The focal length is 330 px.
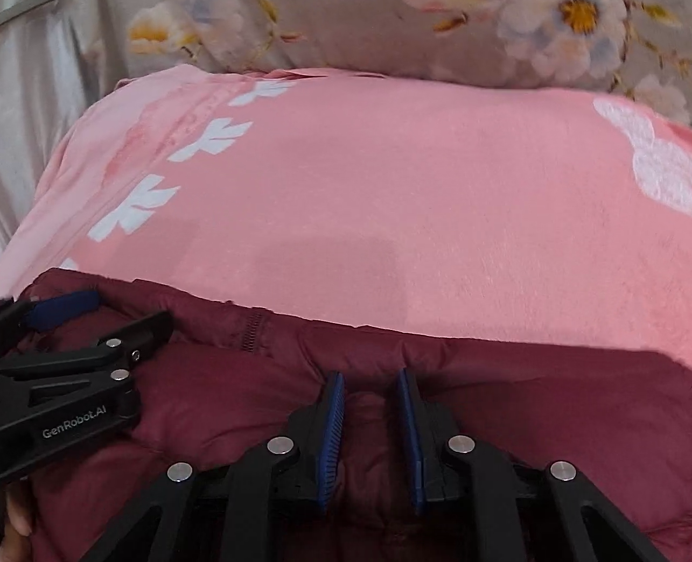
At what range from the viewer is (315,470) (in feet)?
0.23

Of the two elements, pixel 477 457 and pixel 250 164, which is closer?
pixel 477 457

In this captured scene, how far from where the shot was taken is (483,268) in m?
0.20

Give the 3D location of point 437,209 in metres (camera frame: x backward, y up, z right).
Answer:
(-0.243, 0.055, 0.068)

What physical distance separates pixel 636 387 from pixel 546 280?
0.10 metres

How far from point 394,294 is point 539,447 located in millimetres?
123

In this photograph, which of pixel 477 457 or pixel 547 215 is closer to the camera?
pixel 477 457

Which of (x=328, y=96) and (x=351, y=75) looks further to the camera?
(x=351, y=75)

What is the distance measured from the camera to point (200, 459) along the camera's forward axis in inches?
3.96

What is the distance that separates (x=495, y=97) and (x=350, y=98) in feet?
0.65

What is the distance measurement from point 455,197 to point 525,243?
0.226ft

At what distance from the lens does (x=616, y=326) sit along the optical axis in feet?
0.49

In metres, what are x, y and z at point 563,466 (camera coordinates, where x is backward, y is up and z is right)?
(-0.057, -0.043, 0.050)

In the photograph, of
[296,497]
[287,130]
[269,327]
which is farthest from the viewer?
[287,130]

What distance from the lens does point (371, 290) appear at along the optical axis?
19.9 centimetres

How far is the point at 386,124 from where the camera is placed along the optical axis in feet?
1.13

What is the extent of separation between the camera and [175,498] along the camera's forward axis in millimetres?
55

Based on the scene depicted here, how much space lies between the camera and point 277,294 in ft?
0.68

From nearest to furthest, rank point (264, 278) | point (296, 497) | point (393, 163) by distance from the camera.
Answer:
point (296, 497) < point (264, 278) < point (393, 163)

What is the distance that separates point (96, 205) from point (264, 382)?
0.41 m

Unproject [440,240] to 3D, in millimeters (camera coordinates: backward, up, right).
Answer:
(-220, 28, 64)

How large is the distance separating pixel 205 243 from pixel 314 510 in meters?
0.24

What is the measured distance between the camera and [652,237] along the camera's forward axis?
0.19 meters
